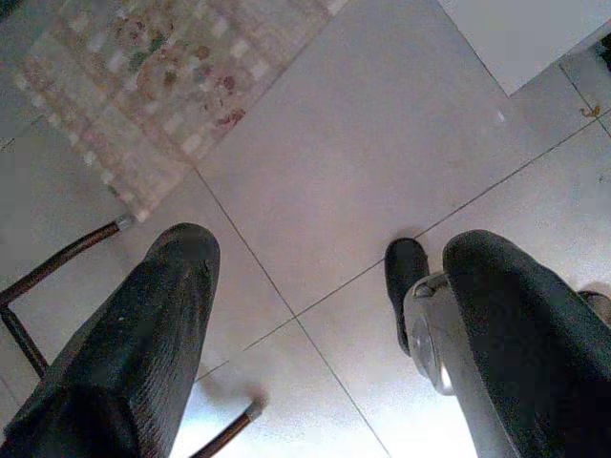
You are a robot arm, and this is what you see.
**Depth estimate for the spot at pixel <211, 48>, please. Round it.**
66 cm

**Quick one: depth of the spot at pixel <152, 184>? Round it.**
70 cm

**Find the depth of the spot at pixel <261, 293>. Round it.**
67 cm

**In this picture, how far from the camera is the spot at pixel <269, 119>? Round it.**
65 cm

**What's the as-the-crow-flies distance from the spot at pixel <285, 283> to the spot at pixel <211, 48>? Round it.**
42 cm

